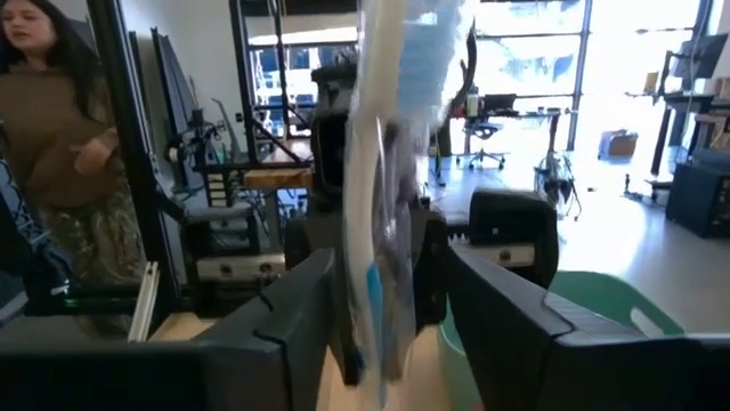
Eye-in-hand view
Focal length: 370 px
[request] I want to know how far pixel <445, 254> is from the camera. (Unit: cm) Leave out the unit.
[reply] 17.0
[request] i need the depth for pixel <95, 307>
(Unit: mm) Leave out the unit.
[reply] 702
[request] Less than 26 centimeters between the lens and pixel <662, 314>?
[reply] nope
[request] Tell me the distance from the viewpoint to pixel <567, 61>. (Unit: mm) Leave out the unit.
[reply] 4071
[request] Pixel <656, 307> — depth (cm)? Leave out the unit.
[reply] 45.7
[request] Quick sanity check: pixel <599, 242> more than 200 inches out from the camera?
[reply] nope
